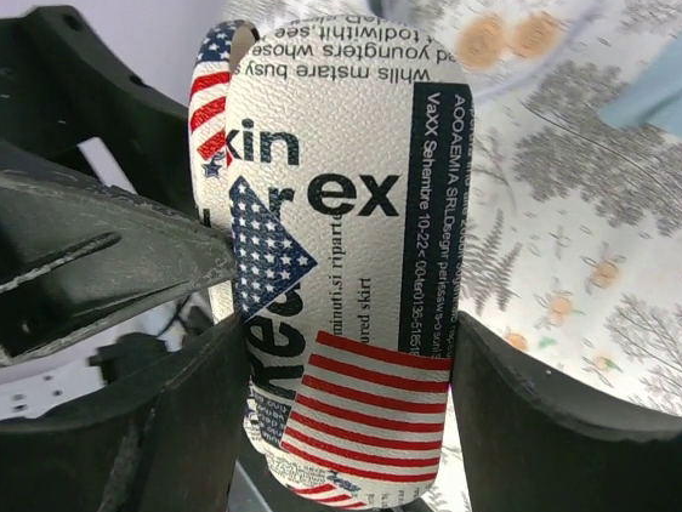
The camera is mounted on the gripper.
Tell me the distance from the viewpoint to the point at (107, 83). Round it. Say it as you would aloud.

Seven inches.

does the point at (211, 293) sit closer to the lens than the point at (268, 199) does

No.

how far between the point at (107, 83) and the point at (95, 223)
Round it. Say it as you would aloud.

Three inches.

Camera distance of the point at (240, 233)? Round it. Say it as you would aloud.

Five inches.

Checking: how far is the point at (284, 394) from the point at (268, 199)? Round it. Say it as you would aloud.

Two inches.

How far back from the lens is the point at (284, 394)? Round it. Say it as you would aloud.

Five inches.

